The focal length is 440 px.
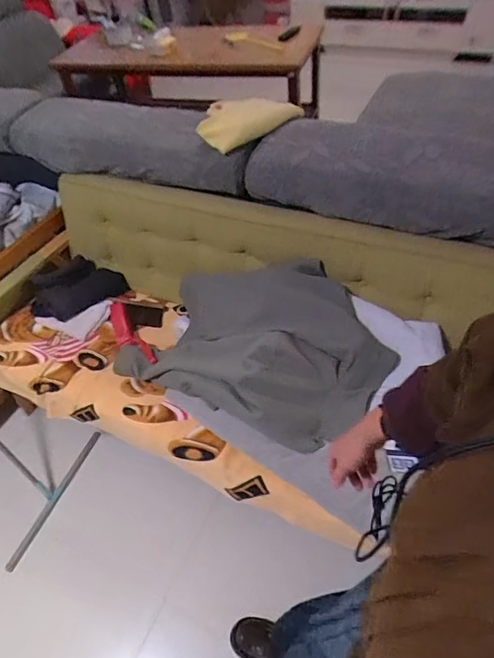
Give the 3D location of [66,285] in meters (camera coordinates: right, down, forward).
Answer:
(-0.624, -0.151, 1.523)

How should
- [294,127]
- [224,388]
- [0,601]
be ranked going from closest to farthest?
1. [224,388]
2. [294,127]
3. [0,601]

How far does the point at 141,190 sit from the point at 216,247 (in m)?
0.329

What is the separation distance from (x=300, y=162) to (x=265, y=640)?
4.080ft

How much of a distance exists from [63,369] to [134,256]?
1.497ft

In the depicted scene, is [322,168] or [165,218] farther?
[165,218]

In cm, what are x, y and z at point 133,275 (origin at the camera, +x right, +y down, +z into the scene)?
(-40.7, -19.0, 157.3)

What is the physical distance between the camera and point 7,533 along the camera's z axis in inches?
59.86

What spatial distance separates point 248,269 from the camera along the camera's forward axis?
1.414 meters

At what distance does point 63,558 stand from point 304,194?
136.3 centimetres

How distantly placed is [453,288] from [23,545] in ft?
4.870

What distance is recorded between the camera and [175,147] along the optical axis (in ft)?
4.226

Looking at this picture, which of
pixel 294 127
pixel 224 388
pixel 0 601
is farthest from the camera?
pixel 0 601

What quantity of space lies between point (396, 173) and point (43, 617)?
1.701 metres

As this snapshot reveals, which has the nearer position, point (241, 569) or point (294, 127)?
point (294, 127)

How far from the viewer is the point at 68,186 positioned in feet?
5.117

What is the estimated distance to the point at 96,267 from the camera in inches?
63.55

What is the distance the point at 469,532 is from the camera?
234 millimetres

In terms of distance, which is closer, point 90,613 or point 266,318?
point 266,318

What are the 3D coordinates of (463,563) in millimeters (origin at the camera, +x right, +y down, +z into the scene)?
(112, 121, 228)

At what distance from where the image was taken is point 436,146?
43.51 inches

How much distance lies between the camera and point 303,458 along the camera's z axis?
1.017 metres

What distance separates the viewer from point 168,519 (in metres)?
1.590
